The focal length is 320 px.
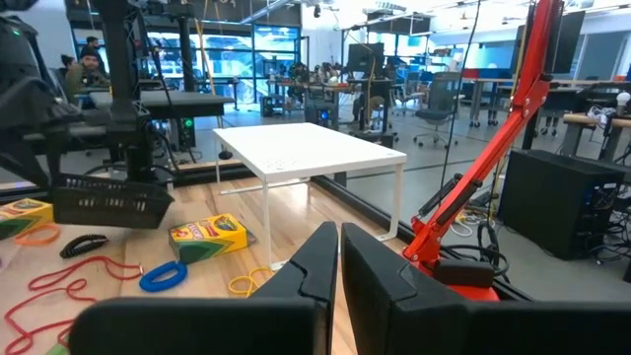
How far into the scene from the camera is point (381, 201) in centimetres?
236.4

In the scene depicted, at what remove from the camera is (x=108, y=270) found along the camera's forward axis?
0.413m

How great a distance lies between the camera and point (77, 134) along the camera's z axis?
0.423 metres

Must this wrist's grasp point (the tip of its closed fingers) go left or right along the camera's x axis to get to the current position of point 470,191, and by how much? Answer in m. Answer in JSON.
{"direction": "right", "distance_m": 0.164}

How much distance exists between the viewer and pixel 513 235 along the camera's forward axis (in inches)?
90.09

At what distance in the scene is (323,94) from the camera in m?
3.965

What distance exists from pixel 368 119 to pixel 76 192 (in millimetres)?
3823

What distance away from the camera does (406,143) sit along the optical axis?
424.5cm

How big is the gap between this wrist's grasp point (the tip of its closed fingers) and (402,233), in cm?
41.7

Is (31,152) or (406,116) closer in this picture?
(31,152)

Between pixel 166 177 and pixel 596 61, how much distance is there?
4266 millimetres

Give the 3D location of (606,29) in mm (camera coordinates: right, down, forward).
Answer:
(2915, -1517, 3160)

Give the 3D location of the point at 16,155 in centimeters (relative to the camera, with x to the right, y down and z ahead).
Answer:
(-35.4, -3.1, 37.6)

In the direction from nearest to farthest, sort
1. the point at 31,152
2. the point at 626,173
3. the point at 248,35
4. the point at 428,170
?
the point at 31,152 → the point at 626,173 → the point at 428,170 → the point at 248,35

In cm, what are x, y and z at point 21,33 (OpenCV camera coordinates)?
(-35.9, -18.2, 39.0)

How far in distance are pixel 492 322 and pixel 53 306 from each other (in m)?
0.460

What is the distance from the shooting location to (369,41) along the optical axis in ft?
13.037

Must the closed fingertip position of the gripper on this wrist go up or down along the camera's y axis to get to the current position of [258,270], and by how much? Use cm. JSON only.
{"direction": "down", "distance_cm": 10.0}

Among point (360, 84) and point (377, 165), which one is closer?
point (377, 165)

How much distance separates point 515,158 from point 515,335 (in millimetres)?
2639

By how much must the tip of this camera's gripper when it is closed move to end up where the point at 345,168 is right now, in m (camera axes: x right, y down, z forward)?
(0.031, -0.036, 0.312)

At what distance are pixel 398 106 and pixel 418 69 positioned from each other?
2.015 feet

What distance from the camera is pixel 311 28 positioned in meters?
3.949

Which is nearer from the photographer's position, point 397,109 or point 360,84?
point 360,84

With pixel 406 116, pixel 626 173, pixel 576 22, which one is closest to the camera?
pixel 626 173

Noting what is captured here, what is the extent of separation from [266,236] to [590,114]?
8.390 ft

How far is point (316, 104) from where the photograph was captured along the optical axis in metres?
3.864
